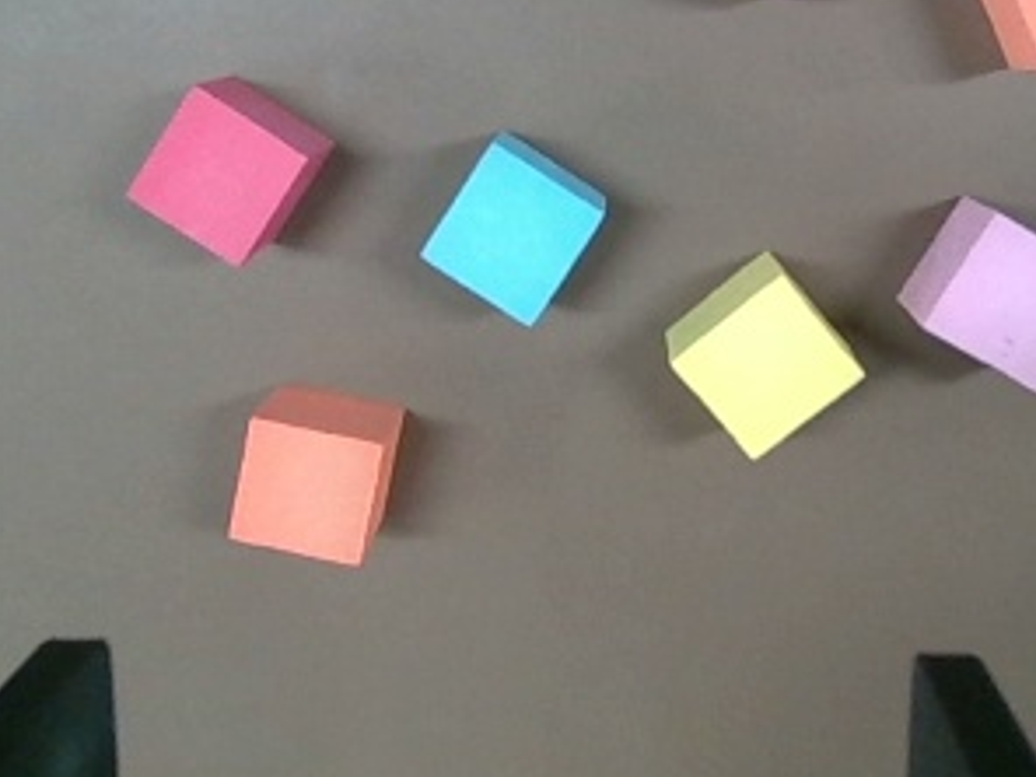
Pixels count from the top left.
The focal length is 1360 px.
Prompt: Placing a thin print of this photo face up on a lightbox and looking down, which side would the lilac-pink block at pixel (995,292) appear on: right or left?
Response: Right

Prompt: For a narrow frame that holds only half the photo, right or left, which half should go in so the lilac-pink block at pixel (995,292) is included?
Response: Right

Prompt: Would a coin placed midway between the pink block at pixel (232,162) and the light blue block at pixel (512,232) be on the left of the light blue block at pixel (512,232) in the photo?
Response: Yes

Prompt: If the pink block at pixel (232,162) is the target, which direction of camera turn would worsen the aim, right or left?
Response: Right

